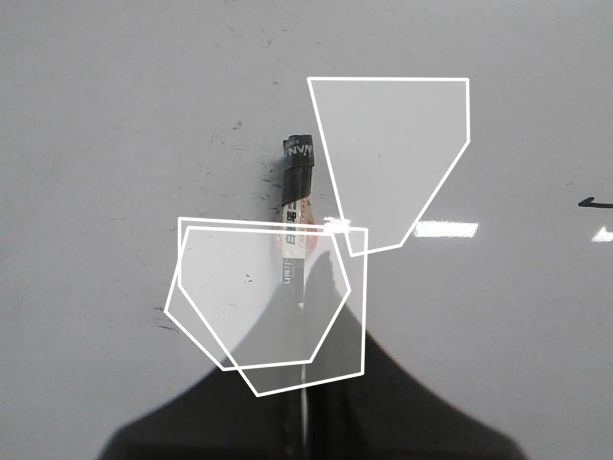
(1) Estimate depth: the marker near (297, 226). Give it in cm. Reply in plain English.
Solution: It's about 29.1 cm away.
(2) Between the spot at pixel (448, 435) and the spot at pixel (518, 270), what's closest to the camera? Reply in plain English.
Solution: The spot at pixel (448, 435) is closest.
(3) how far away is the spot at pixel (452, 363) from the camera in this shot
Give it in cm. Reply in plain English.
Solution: Maybe 32.5 cm.
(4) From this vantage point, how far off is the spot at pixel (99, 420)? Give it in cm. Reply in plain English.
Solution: Estimated at 31.5 cm.
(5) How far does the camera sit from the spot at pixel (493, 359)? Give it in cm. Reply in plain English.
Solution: Looks like 32.5 cm.
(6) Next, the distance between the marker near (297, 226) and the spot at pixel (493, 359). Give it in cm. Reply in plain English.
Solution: That's roughly 16.7 cm.
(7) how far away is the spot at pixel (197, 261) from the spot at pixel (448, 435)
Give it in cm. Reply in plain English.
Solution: The distance is about 28.0 cm.
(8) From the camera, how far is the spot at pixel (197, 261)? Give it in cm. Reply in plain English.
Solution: Approximately 32.5 cm.
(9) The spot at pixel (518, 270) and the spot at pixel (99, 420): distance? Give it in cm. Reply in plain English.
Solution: It comes to 30.3 cm.
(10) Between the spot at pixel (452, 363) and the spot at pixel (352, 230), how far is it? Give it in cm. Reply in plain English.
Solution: Straight line: 11.4 cm.
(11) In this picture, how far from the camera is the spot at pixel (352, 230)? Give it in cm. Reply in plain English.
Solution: The depth is 33.4 cm.
